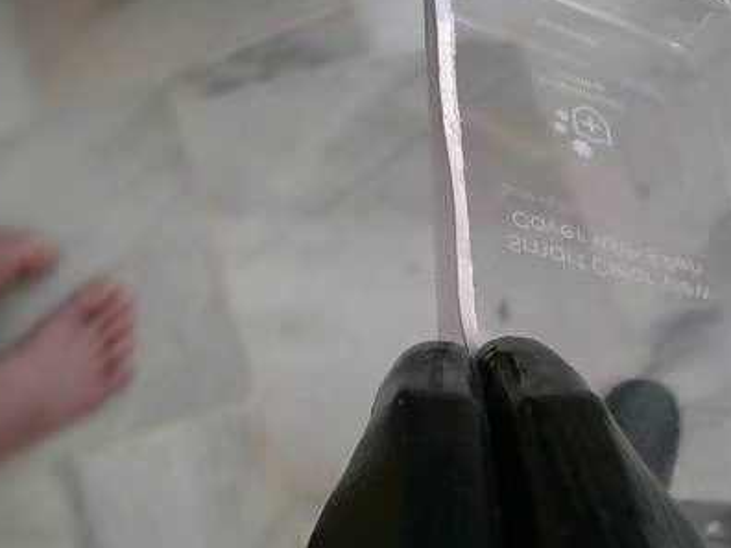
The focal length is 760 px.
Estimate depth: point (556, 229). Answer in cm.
Point (556, 229) sits about 14.0 centimeters away.
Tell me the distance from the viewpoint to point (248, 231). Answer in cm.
70.4 centimeters, roughly.
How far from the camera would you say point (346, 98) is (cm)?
I'd estimate 72.0 centimeters.
